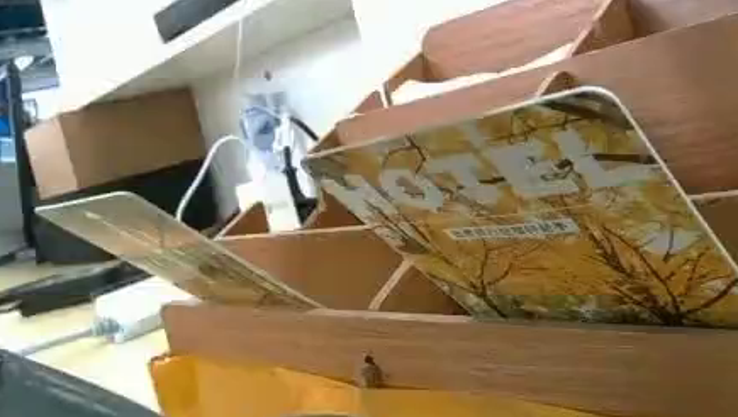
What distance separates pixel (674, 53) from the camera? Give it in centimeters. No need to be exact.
It's 17 centimeters away.
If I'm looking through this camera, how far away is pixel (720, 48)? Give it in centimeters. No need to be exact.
The camera is 17 centimeters from pixel (720, 48).
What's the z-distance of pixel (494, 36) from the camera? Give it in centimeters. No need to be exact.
The camera is 26 centimeters from pixel (494, 36).
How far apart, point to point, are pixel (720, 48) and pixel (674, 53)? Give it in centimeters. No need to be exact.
Best guess: 1 centimeter.
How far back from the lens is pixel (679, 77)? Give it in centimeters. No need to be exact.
Roughly 17 centimeters.
